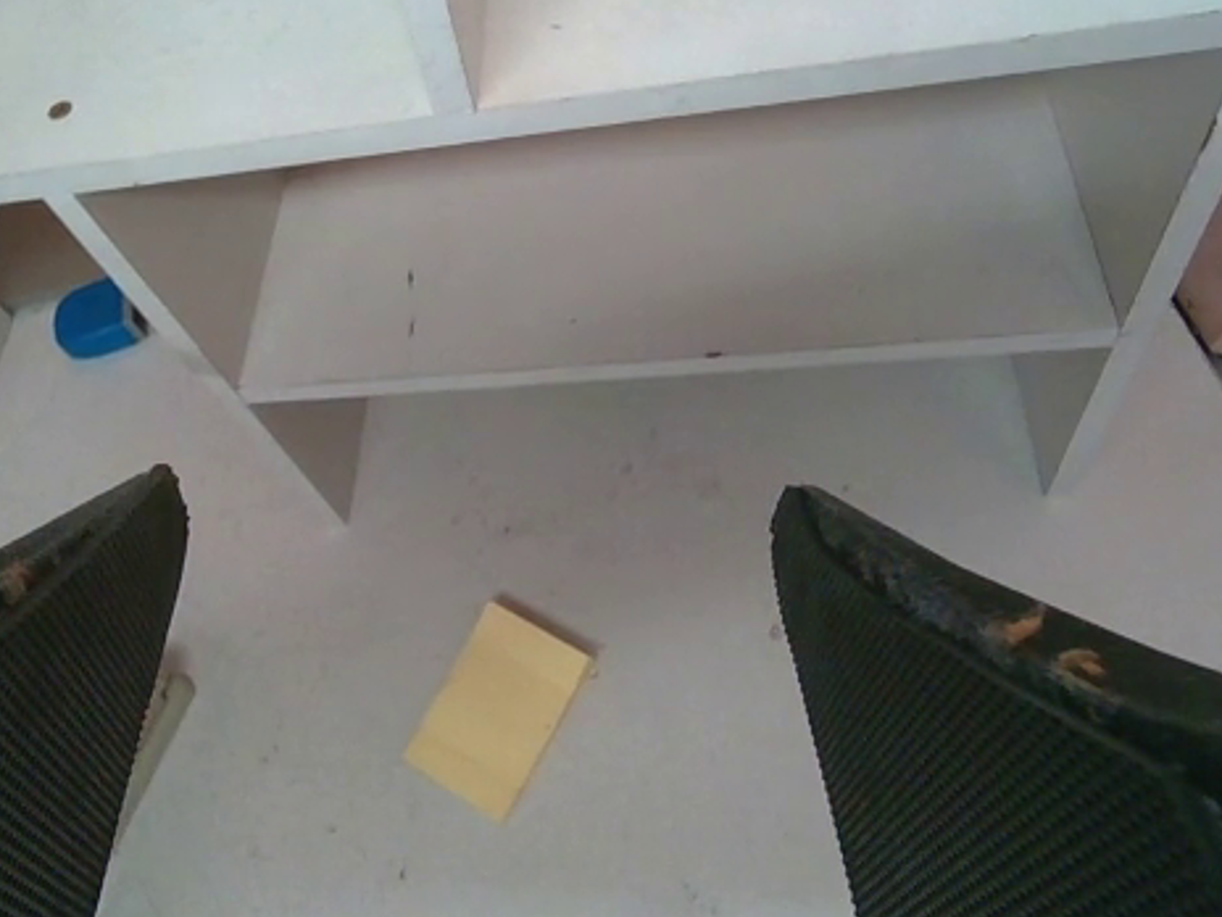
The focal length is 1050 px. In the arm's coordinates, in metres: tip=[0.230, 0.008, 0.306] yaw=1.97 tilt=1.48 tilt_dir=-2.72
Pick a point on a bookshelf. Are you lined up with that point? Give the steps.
Bookshelf: pixel (704, 238)
Spot straight below the gripper: (681, 866)
Offset right in the picture ≈ 0.039 m
Offset up in the picture ≈ 0.194 m
Picture right, in the arm's axes = (cos(yaw), sin(yaw)) = (cos(1.97), sin(1.97)) = (-0.389, 0.921)
Picture up, in the arm's axes = (-sin(yaw), cos(yaw)) = (-0.921, -0.389)
Move = offset right × picture right + offset up × picture up = 0.039 × (-0.389, 0.921) + 0.194 × (-0.921, -0.389) = (-0.194, -0.040) m
Target = tip + move = (0.230, 0.008) + (-0.194, -0.040) = (0.036, -0.032) m
Length of the move = √((-0.194)² + (-0.040)²) = 0.198 m
Lined up (within 0.02 m)? 0.198 ≥ 0.02, so no
